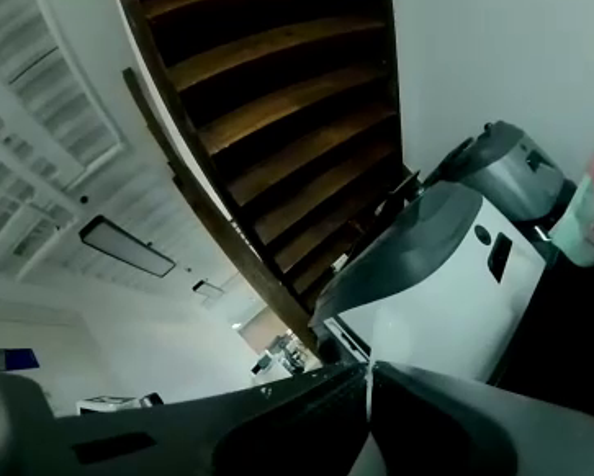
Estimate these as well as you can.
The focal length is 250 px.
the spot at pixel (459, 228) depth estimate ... 0.4 metres
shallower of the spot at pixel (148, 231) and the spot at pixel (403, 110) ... The spot at pixel (403, 110)
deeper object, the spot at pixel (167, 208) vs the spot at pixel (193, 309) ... The spot at pixel (193, 309)
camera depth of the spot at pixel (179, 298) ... 4.1 metres
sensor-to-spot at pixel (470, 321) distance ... 0.4 metres
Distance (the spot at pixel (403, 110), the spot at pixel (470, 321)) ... 1.5 metres
